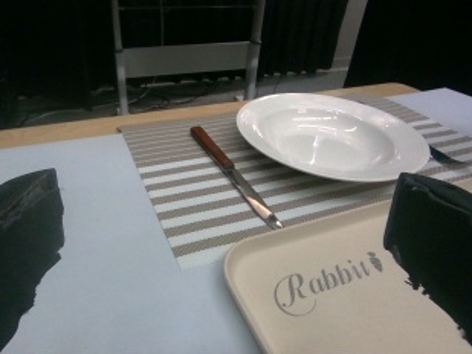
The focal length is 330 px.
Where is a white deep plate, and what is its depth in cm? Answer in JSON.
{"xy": [329, 136], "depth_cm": 43.2}
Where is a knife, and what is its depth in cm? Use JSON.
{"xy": [226, 167], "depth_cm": 36.5}
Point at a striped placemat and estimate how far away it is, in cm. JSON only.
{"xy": [210, 220], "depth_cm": 30.4}
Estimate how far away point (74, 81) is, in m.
1.640
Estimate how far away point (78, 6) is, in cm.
142.1
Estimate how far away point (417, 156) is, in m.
0.347
